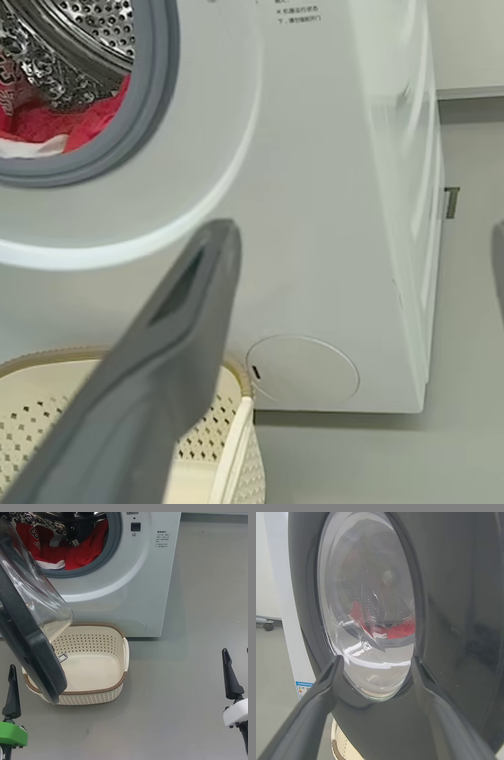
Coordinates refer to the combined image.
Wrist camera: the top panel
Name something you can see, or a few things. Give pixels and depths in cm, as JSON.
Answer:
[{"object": "white washing machine", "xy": [340, 101], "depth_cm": 42.7}]

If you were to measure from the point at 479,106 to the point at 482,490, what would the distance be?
798 millimetres

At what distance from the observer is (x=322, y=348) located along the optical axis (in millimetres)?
576

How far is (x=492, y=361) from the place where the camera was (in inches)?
25.67

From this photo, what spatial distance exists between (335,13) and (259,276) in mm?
228

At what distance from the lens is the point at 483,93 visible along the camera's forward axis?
981mm

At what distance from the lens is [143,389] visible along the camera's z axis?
81 mm

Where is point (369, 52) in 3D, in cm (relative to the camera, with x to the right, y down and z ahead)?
(7.8, -13.5, 42.1)

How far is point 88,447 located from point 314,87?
38.1cm

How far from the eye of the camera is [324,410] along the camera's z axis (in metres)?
0.629

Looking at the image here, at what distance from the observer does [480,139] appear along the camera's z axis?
1.042 meters

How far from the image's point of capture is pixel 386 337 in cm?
54.8

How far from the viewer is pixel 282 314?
56.2 centimetres

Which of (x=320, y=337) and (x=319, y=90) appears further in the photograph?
(x=320, y=337)

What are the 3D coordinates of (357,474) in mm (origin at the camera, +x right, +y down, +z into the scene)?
(97, 204, 592)

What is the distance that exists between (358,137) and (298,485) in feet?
1.117

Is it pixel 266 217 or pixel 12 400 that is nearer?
pixel 266 217
